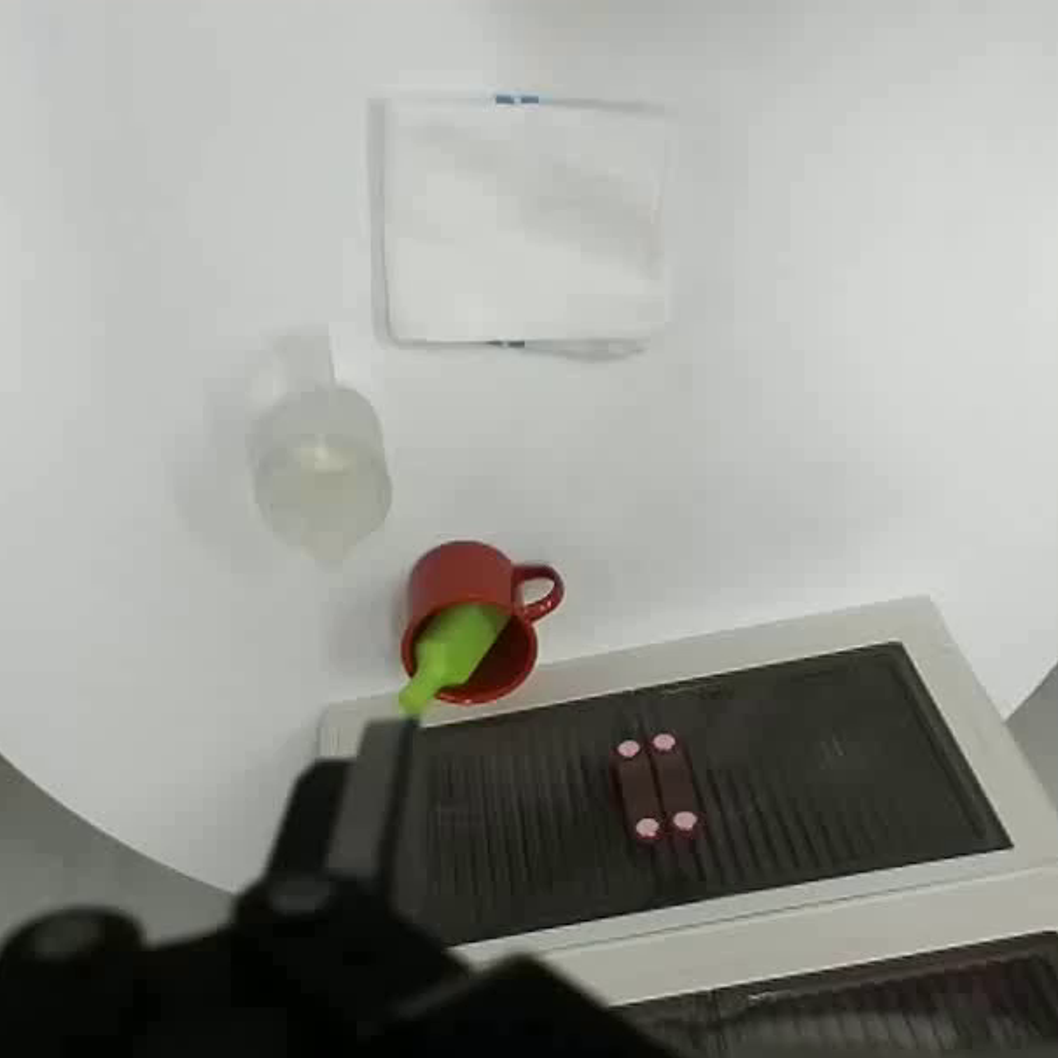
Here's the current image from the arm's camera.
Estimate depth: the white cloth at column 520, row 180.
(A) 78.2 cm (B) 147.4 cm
A

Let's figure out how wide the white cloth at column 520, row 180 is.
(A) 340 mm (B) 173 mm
B

